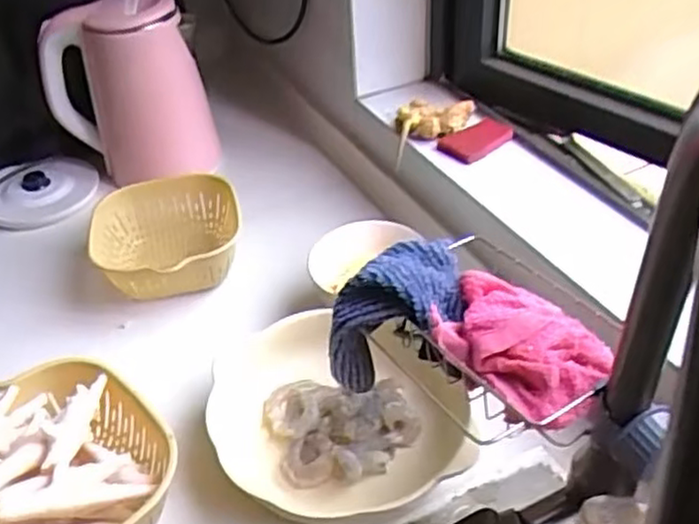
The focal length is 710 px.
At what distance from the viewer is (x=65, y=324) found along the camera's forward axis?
33.11 inches

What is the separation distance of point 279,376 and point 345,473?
12.6cm

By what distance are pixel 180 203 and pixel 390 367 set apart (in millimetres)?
364

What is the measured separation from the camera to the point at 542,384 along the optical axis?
0.47 meters

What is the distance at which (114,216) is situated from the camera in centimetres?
86.2

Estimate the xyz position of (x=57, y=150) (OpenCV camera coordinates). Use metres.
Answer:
(-0.409, -0.157, 0.993)

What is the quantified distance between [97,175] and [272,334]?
47.5 centimetres

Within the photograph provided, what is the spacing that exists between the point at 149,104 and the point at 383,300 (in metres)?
0.63

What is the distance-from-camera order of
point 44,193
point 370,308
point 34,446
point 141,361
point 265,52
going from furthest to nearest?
point 265,52, point 44,193, point 141,361, point 34,446, point 370,308

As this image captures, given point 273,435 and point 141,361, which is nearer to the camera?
point 273,435

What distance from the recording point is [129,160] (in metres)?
1.11

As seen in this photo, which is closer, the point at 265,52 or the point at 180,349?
the point at 180,349

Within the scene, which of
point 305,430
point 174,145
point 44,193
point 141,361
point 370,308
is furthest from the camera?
point 174,145

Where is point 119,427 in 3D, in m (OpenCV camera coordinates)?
(-0.205, 0.148, 0.634)

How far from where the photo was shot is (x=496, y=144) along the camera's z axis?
2.719 ft

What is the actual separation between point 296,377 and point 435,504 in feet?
0.58

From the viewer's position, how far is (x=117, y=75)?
939 millimetres

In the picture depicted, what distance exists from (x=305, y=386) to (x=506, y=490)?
20.5 centimetres

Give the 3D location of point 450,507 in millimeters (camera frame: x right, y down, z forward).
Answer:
(85, 206, 594)

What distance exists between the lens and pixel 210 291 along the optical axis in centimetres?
82.5

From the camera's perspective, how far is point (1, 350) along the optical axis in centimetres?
82.1

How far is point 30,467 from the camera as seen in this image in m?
0.56

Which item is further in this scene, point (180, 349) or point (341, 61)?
point (341, 61)
